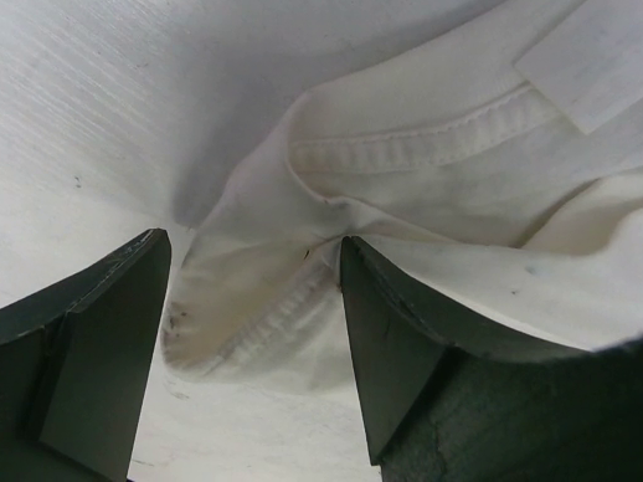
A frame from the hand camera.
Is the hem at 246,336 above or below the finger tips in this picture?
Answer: below
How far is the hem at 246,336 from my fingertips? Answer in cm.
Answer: 3.8 cm
